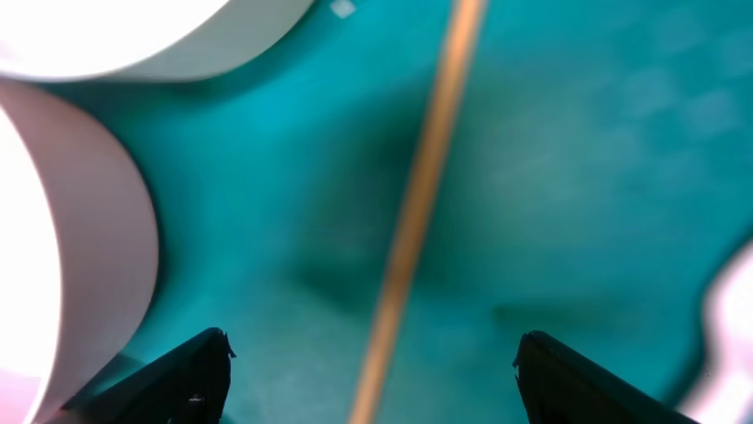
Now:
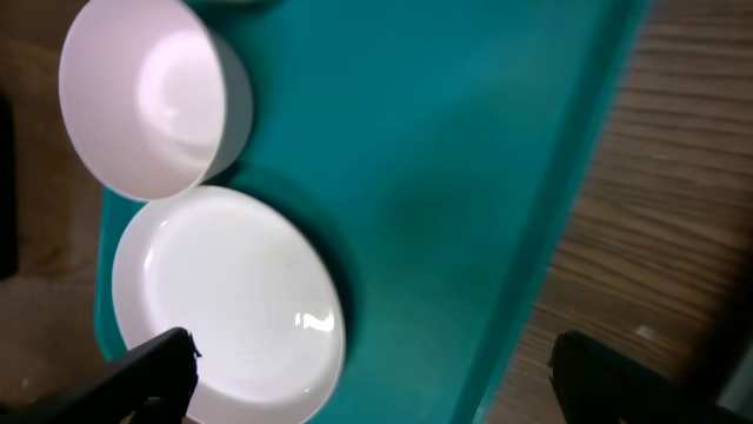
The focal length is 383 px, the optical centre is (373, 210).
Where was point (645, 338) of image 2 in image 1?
out of view
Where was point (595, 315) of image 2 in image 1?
out of view
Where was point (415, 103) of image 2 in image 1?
[476, 319]
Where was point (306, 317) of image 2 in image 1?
out of view
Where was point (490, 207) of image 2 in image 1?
out of view
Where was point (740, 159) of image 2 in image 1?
out of view
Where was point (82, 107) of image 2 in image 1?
out of view
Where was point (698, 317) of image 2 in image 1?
out of view
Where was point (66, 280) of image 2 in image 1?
out of view
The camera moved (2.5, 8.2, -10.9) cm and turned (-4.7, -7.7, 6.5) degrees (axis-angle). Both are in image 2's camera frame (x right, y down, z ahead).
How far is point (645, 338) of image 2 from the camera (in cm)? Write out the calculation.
Same point in image 1: out of view, so can't triangulate
Depth by eye ≈ 21.7 cm
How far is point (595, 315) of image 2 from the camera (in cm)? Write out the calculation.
Same point in image 1: out of view, so can't triangulate
Depth by eye ≈ 22.1 cm
